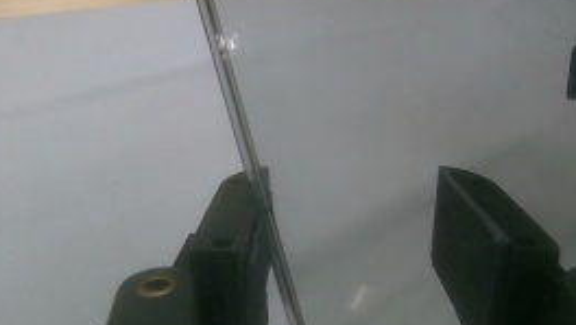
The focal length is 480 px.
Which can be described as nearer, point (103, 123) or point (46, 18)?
point (103, 123)

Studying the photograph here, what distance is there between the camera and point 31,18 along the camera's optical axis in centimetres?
24.7

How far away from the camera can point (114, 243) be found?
0.557 feet

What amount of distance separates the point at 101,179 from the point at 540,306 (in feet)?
0.540

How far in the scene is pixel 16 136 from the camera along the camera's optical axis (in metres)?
0.193

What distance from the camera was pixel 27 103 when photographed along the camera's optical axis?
0.206 meters

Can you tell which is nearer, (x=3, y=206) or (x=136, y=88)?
(x=3, y=206)

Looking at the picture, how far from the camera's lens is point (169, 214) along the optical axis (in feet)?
0.600

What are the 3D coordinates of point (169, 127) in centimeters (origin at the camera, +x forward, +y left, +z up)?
(21.5, 5.3, 1.5)

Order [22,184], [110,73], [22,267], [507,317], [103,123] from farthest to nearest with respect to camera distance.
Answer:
[110,73] → [103,123] → [22,184] → [22,267] → [507,317]

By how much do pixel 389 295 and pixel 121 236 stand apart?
0.104 metres

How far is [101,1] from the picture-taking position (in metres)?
0.318

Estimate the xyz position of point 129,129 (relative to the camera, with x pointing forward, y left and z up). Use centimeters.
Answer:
(20.9, 6.8, 1.4)

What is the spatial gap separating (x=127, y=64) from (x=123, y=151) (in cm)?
6.0

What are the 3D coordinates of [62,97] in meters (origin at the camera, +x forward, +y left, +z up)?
(0.214, 0.099, 0.029)

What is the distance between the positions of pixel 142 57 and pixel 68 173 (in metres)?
0.083

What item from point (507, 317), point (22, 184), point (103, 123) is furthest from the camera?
point (103, 123)

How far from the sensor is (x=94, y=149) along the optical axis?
197mm

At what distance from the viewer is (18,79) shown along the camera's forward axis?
21.5 cm

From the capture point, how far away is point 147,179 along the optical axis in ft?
0.631

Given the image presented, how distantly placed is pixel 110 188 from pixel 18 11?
17.1 centimetres

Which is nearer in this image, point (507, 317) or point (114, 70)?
point (507, 317)

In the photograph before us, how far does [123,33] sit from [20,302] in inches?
6.03
